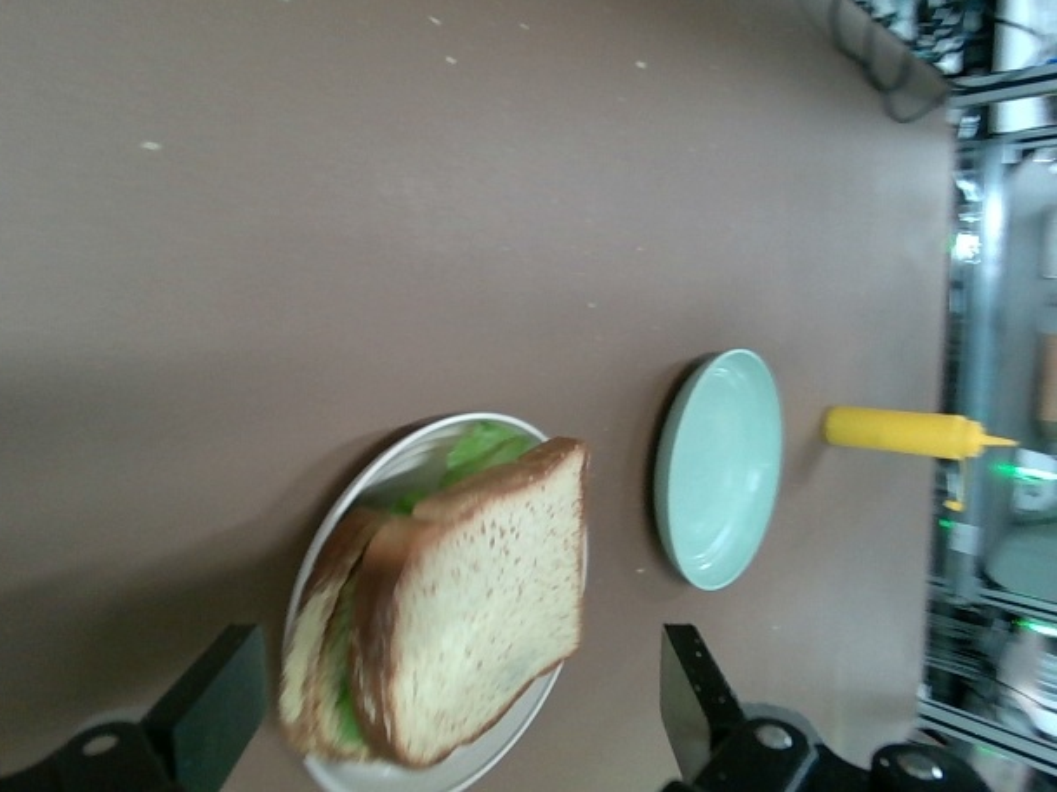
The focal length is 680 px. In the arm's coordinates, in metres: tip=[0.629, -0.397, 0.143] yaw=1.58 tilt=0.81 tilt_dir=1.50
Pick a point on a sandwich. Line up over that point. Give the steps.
Sandwich: at (469, 619)
Spot straight below the gripper: (205, 504)
Error right in the image ≈ 0.070 m
Error up in the image ≈ -0.049 m
Image right, in the arm's axes = (cos(yaw), sin(yaw)) = (cos(1.58), sin(1.58)) = (-0.009, 1.000)
Image up, in the arm's axes = (-sin(yaw), cos(yaw)) = (-1.000, -0.009)
Move = error right · image right + error up · image up = 0.070 · (-0.009, 1.000) + (-0.049) · (-1.000, -0.009) = (0.048, 0.070) m
Goal = tip + move = (0.629, -0.397) + (0.048, 0.070) = (0.677, -0.327) m
Distance to move = √(0.048² + 0.070²) = 0.085 m
Lined up before moving (within 0.02 m)? 0.085 ≥ 0.02, so no
